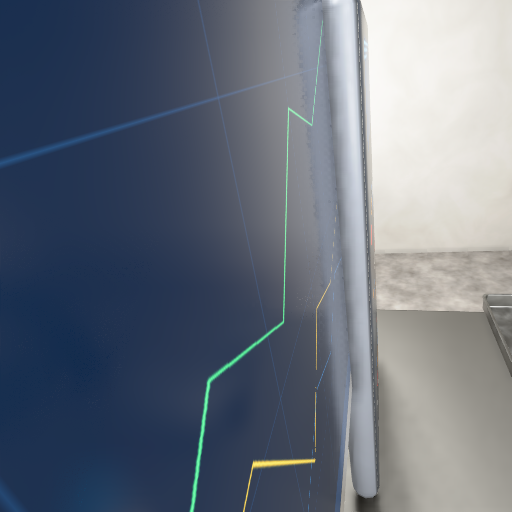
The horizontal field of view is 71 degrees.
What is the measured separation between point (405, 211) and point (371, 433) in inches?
112.70

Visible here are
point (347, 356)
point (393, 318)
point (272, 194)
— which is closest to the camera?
point (272, 194)

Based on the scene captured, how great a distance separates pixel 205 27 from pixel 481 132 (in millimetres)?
3304

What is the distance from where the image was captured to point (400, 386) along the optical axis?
105.7cm

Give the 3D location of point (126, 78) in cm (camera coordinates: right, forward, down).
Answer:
(-2.9, 8.0, -4.0)

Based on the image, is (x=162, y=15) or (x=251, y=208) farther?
(x=251, y=208)

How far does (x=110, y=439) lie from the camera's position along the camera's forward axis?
73 millimetres

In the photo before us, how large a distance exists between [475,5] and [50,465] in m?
3.308

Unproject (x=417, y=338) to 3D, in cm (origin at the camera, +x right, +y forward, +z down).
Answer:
(54.7, 121.6, 28.0)

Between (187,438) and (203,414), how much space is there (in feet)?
0.033

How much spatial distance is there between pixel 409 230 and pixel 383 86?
1.266m

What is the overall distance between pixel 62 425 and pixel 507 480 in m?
1.044

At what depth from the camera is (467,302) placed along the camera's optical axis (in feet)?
8.631

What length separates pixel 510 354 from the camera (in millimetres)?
1021

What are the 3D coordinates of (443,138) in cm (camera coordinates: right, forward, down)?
(149.7, 286.4, -93.8)

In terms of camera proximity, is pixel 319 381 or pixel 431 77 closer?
pixel 319 381

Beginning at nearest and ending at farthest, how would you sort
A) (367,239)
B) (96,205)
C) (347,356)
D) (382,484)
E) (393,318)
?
(96,205) < (367,239) < (347,356) < (382,484) < (393,318)

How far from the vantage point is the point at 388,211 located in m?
3.266

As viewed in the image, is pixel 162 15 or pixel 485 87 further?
pixel 485 87

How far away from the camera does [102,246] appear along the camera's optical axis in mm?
72

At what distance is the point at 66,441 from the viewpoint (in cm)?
6.3

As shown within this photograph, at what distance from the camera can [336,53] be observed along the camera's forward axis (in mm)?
403

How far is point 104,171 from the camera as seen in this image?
73mm
